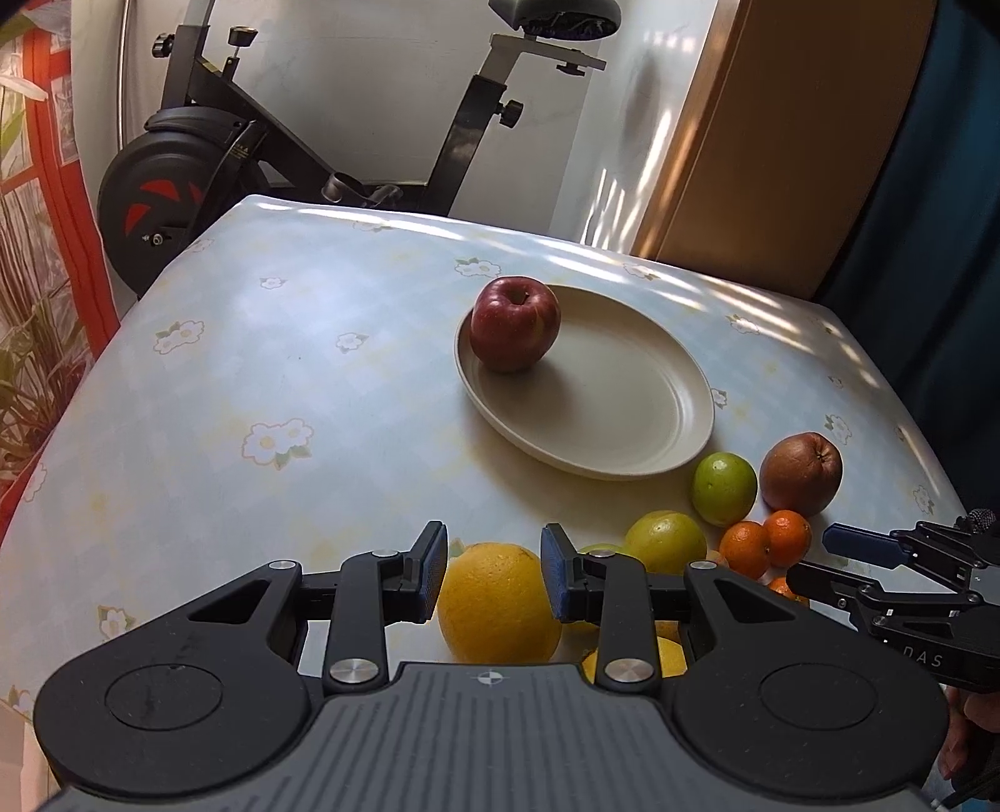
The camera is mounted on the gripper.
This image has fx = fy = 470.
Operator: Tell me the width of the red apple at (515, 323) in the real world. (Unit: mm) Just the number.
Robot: 62
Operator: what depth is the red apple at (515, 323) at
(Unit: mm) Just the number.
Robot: 298
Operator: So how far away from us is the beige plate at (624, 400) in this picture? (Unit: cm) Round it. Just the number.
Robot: 34
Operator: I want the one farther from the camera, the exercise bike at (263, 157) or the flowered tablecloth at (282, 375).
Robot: exercise bike
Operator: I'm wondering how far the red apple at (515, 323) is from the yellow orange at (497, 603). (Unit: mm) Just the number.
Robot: 183
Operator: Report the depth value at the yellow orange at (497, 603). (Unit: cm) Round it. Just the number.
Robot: 18
